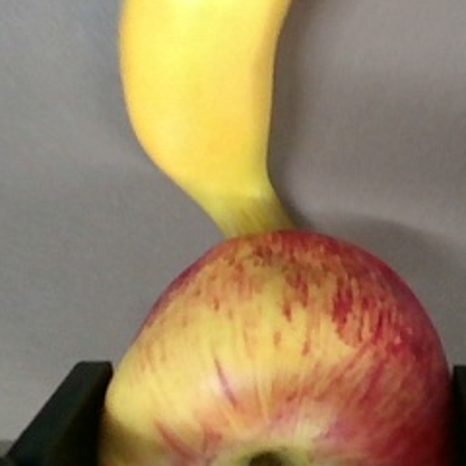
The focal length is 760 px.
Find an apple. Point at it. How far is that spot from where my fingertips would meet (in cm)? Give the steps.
Where the fingertips would meet: at (281, 420), depth: about 16.4 cm
Apple: at (276, 453), depth: about 13.9 cm
Forward = object depth - fingertip depth = 13.9 - 16.4 = -2.5 cm
Right of the fingertips: about 0.1 cm
Down from the fingertips: about -0.4 cm
Distance = sqrt(forward^2 + right^2 + down^2) = sqrt((-2.5)^2 + 0.1^2 + (-0.4)^2) = 2.5 cm
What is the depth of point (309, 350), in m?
0.13
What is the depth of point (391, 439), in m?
0.13
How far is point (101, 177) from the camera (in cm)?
21.6
